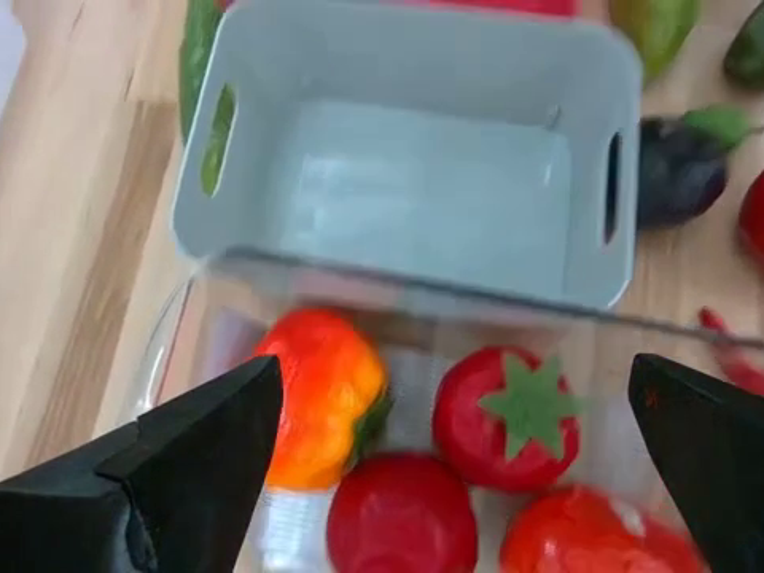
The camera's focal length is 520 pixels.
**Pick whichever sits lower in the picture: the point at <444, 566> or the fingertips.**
The point at <444, 566>

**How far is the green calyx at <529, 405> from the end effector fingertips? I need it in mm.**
111 millimetres

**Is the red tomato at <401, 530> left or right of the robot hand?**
Left

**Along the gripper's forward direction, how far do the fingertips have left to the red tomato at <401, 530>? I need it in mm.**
60 millimetres

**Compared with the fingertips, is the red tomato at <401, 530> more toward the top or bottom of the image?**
Bottom

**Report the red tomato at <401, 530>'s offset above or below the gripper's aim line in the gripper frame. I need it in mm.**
101 millimetres down

